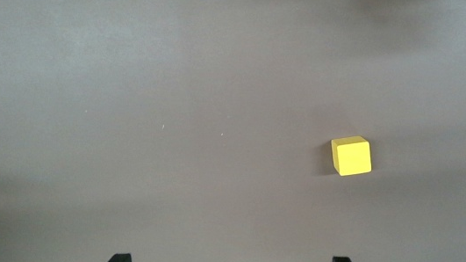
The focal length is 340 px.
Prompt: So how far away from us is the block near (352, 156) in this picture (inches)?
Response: The depth of the block near (352, 156) is 20.6 in.

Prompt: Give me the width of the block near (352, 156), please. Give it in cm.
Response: The true width of the block near (352, 156) is 6.1 cm.

